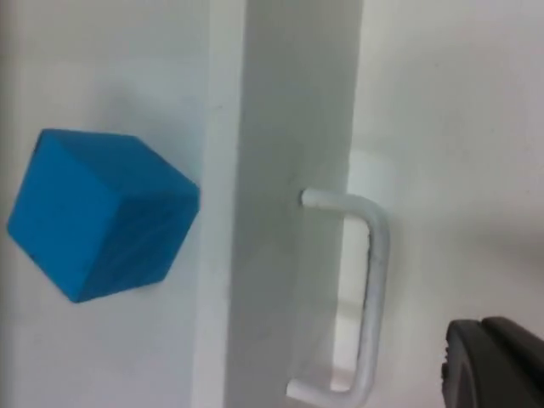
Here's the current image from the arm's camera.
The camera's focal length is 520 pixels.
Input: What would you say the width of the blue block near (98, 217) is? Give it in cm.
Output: 6.8 cm
